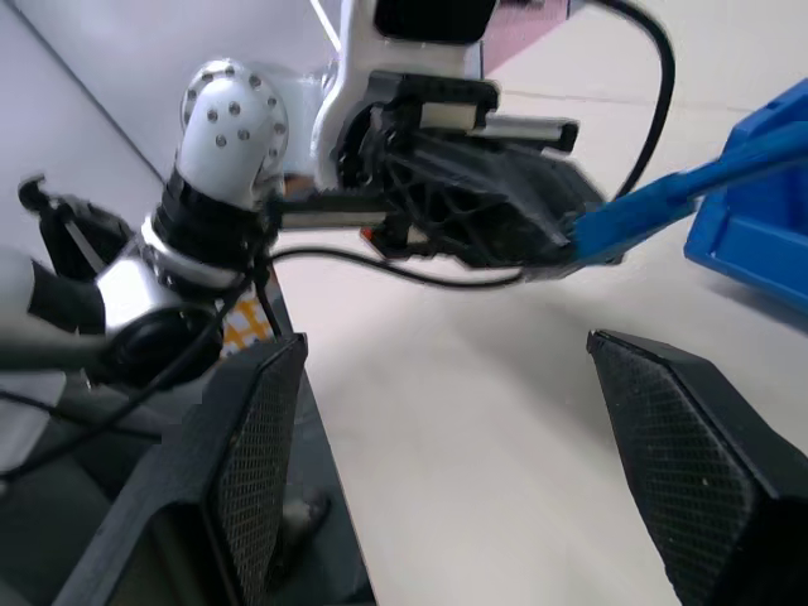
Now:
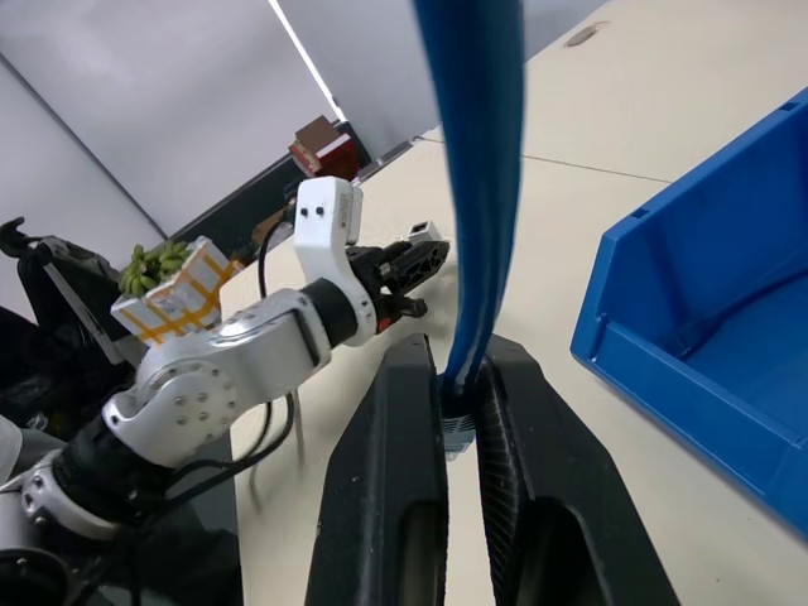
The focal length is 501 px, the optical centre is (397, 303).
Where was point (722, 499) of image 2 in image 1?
out of view
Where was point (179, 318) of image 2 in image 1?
hidden
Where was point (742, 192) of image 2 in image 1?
out of view
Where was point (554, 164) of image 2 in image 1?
[619, 103]
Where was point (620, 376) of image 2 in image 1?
[745, 267]
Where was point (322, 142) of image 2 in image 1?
hidden
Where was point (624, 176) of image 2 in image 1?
[699, 109]
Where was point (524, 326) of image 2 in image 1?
hidden
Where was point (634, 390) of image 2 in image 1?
[762, 277]
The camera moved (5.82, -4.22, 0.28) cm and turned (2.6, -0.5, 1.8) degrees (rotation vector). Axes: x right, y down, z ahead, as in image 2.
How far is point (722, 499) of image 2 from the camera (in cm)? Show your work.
Match in image 1: out of view, so can't triangulate
Depth ≈ 19.3 cm
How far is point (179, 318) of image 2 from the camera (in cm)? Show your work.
Match in image 1: hidden, so can't triangulate
Depth ≈ 153.0 cm
